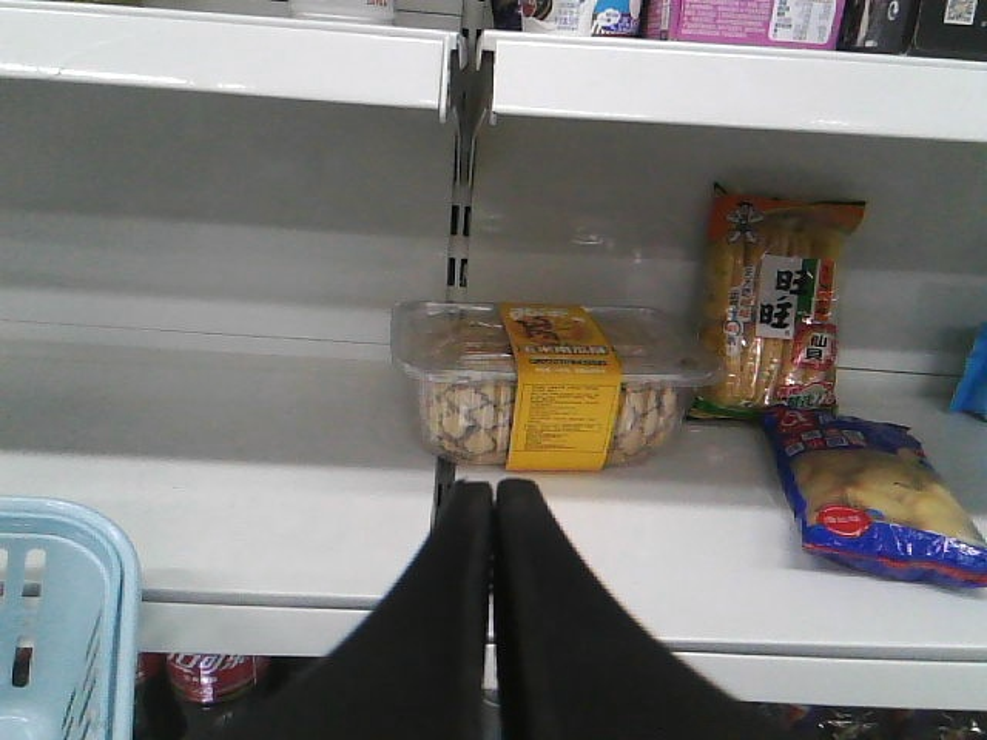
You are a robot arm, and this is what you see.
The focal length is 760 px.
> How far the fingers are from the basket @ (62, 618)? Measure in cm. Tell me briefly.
Distance is 35.1 centimetres.
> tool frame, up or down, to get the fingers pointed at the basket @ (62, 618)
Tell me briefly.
Move down.
